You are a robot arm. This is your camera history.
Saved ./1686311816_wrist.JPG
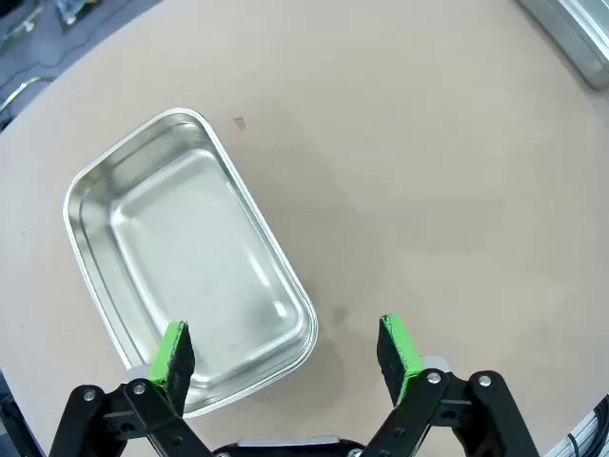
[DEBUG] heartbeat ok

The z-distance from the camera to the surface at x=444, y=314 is 238 millimetres.
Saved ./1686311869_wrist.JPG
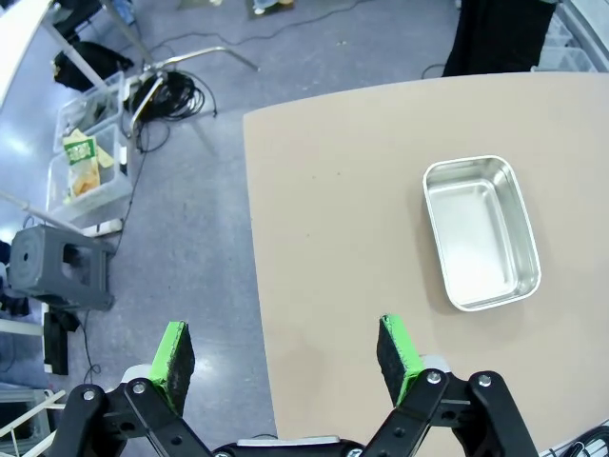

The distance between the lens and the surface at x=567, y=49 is 1370 millimetres.
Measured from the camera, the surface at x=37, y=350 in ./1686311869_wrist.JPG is 1551 millimetres away.
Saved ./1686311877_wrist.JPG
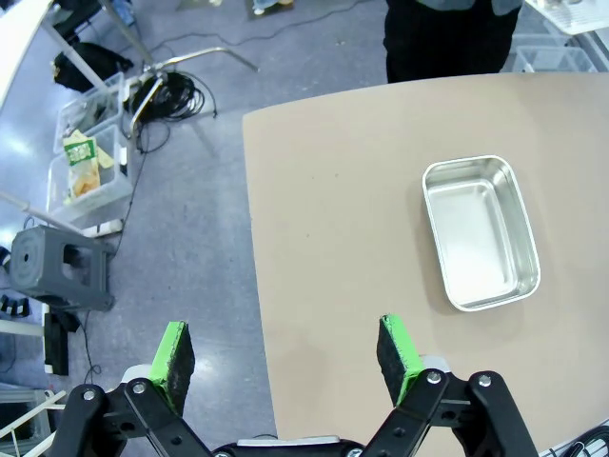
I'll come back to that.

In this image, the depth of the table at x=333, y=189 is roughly 473 millimetres.
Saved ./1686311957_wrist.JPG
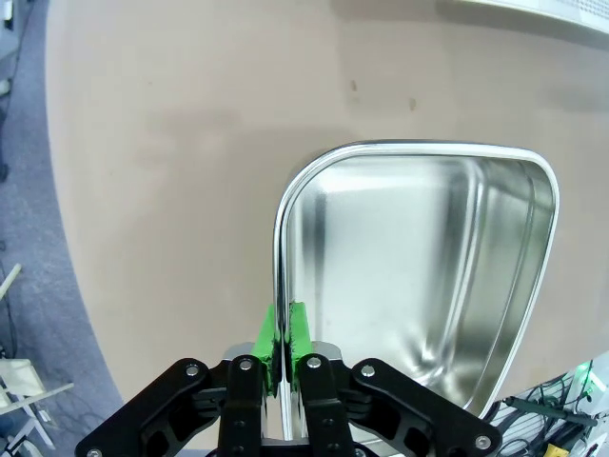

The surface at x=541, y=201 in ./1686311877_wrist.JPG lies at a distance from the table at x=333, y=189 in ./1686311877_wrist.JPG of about 311 millimetres.
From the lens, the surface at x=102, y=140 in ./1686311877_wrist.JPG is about 1665 millimetres away.
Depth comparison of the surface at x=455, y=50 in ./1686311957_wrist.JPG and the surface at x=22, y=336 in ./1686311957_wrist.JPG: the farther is the surface at x=22, y=336 in ./1686311957_wrist.JPG.
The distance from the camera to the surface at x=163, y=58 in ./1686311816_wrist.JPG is 279 millimetres.
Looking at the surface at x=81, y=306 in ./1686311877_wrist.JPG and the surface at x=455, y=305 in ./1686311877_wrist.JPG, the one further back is the surface at x=81, y=306 in ./1686311877_wrist.JPG.
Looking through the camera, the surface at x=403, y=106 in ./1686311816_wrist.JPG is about 257 millimetres away.
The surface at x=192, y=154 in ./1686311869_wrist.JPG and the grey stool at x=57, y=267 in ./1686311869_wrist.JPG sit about 850 millimetres from each other.
